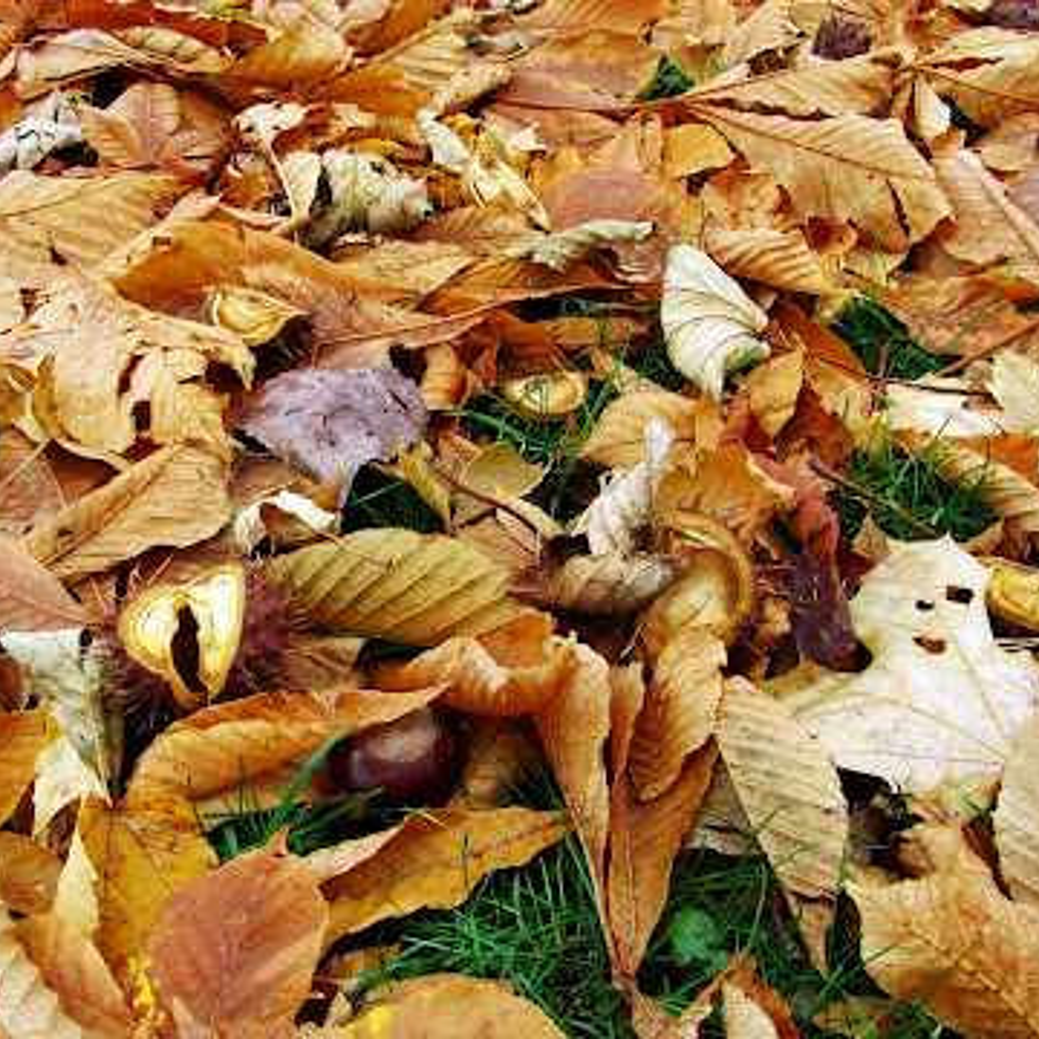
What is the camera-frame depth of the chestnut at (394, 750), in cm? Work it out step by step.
Edges: (326, 756), (463, 756)
Actual size across the line of sight ≈ 3.2 cm
Size in the image = 463 - 326 = 137 px
Focal length ≈ 1610 px
Distance from the camera = focal length × actual size / size in the image = 1610 × 3.2 / 137 = 37.6 cm
